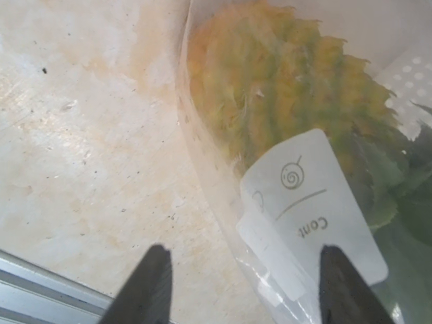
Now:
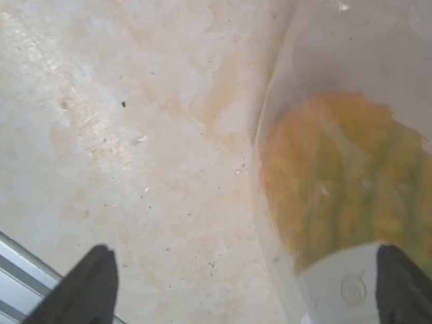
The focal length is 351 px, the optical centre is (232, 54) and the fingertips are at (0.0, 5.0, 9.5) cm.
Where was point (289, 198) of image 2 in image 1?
[225, 109]
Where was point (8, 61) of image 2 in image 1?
out of view
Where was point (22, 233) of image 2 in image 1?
out of view
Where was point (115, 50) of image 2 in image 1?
[22, 15]
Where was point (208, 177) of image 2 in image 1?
[150, 132]
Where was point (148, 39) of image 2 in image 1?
out of view
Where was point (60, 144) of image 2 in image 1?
out of view
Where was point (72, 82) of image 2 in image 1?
out of view
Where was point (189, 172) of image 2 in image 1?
[129, 131]
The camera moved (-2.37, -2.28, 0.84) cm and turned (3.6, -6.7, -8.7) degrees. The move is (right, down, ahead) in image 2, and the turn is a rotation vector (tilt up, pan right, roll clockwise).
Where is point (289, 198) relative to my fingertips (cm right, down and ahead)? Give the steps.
Same point in image 1: (225, 109)
Lens distortion: small, but non-square pixels can throw off triangulation
Depth by eye ≈ 19.3 cm
Right of the camera ≈ 3.1 cm
Down from the camera ≈ 7.4 cm
Offset = (right, down, depth) - fingertips = (3.1, 7.4, 19.3) - (0.0, 5.0, 9.5) = (3.1, 2.4, 9.8) cm
Between the fingers? no
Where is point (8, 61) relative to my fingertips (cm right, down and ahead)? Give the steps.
Same point in image 1: out of view, so can't triangulate
Depth by eye ≈ 19.5 cm
Right of the camera = (x - centre x) * depth / focal length = (8 - 232) * 19.5 / 351 = -12.4 cm
Down from the camera = (y - centre y) * depth / focal length = (61 - 54) * 19.5 / 351 = 0.4 cm
Offset = (right, down, depth) - fingertips = (-12.4, 0.4, 19.5) - (0.0, 5.0, 9.5) = (-12.4, -4.6, 10.0) cm
Between the fingers? no
